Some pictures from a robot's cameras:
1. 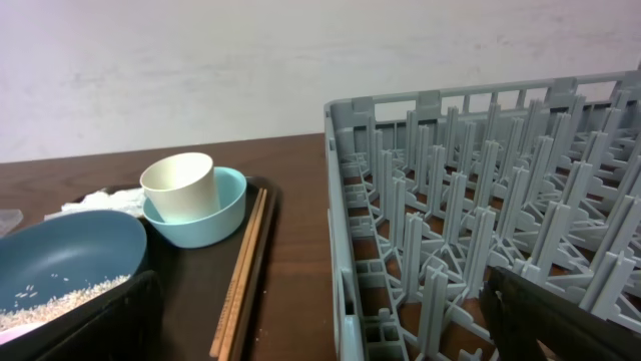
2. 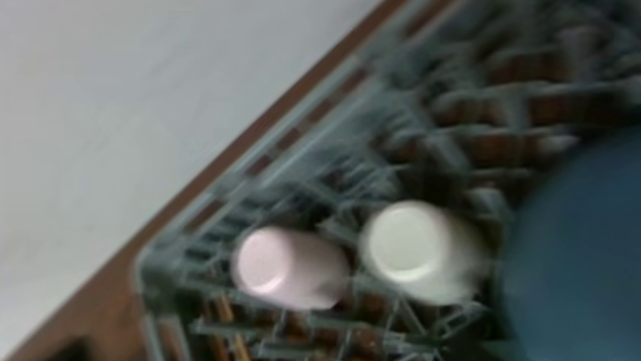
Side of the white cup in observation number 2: right.
